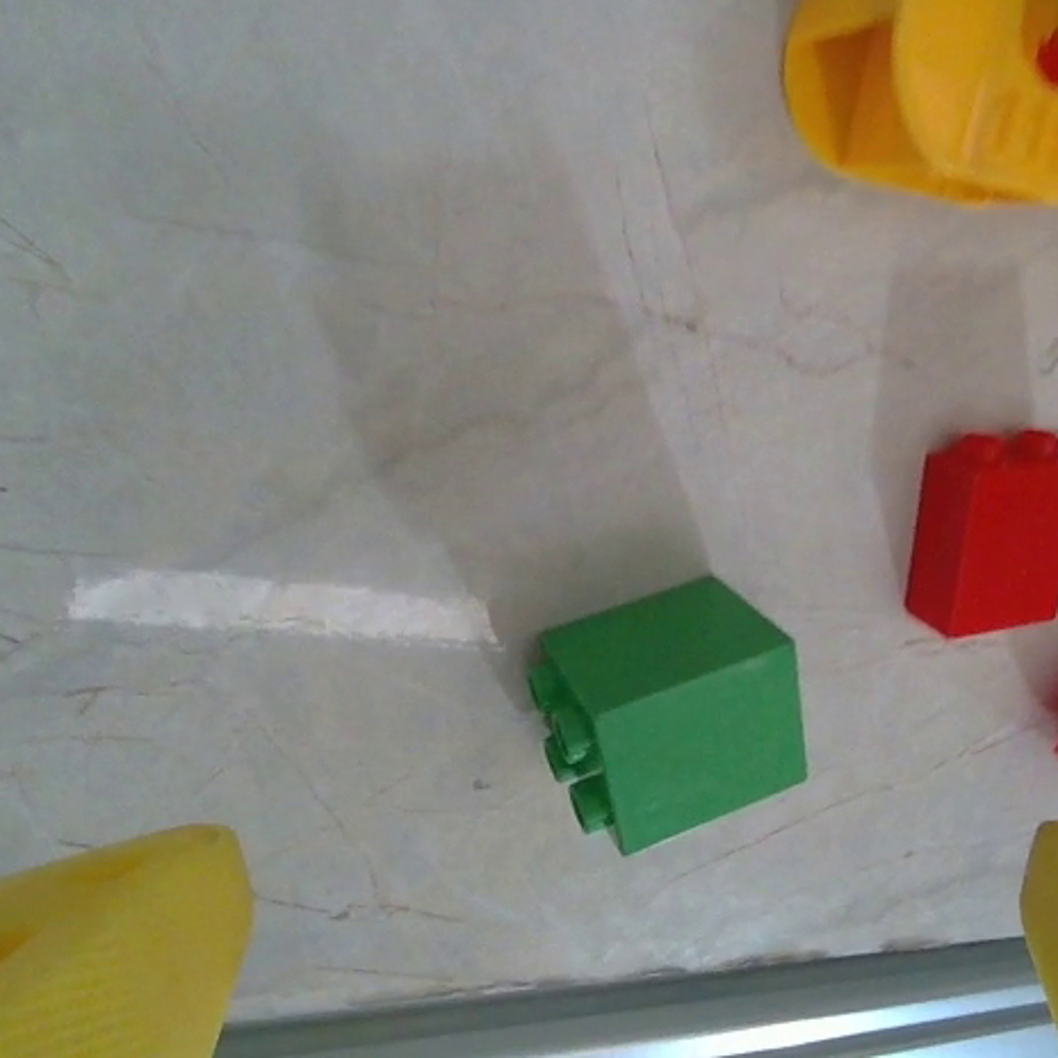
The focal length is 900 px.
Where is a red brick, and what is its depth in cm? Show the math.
Pixel: (995, 530)
Edge pixels: (982, 633), (1010, 434)
Size in pixels = sqrt((1010 - 982)**2 + (633 - 434)**2) = 201 px
True size ~ 4.4 cm
Distance = focal length * true size / size in pixels = 900 * 4.4 / 201 = 19.7 cm
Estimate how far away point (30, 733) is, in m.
0.14
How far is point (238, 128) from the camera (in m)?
0.13
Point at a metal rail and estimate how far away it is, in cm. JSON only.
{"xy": [641, 1020], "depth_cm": 21.8}
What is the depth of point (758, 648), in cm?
15.7
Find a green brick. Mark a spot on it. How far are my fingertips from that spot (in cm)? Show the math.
Where the fingertips would meet: pixel (635, 870), depth ~ 9.3 cm
Green brick: pixel (671, 712), depth ~ 15.1 cm
Forward = object depth - fingertip depth = 15.1 - 9.3 = 5.8 cm
Right of the fingertips ~ 0.7 cm
Down from the fingertips ~ -0.5 cm
Total distance = sqrt(forward**2 + right**2 + down**2) = sqrt(5.8**2 + 0.7**2 + (-0.5)**2) = 5.9 cm
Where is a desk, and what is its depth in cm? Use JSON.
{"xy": [254, 393], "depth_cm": 14.0}
